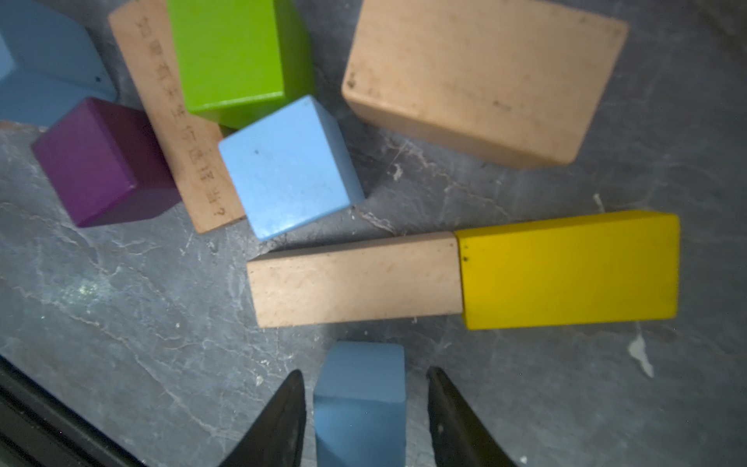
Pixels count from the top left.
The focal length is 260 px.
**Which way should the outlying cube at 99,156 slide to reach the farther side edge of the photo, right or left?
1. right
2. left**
1

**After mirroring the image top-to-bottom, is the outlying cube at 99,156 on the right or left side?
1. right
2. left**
2

